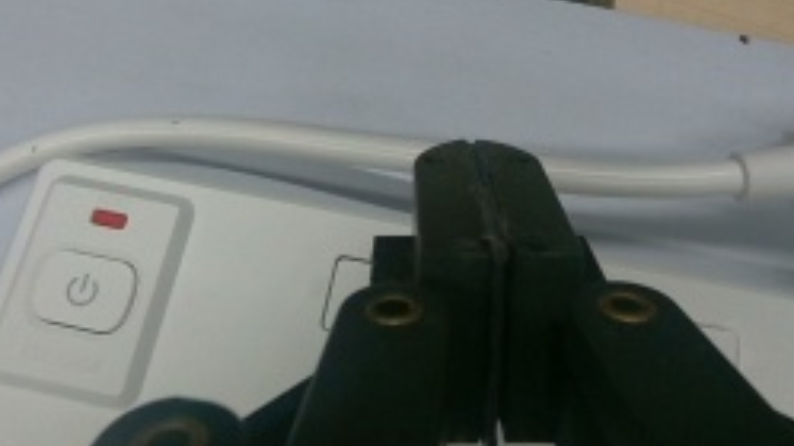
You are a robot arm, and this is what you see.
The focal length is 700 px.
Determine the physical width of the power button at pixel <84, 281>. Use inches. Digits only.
0.5

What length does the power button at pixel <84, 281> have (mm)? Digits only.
18

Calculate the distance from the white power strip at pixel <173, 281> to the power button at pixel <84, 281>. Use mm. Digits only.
16

